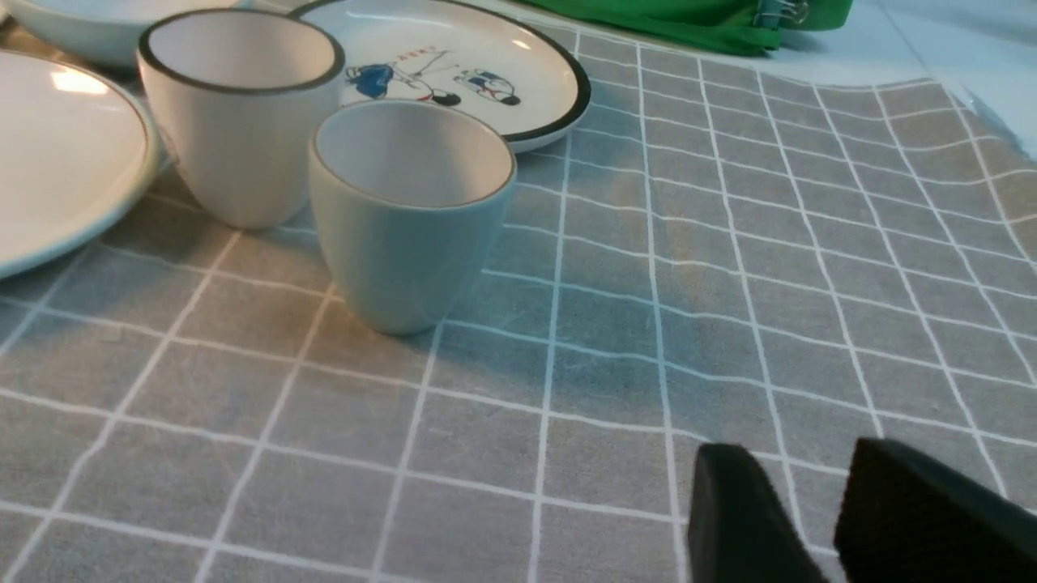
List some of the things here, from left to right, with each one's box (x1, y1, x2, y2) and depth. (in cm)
- white plate: [0, 51, 160, 278], 32.8 cm
- white cup: [138, 9, 345, 228], 26.9 cm
- white plate: [290, 0, 591, 152], 47.2 cm
- white cup: [310, 100, 516, 334], 31.3 cm

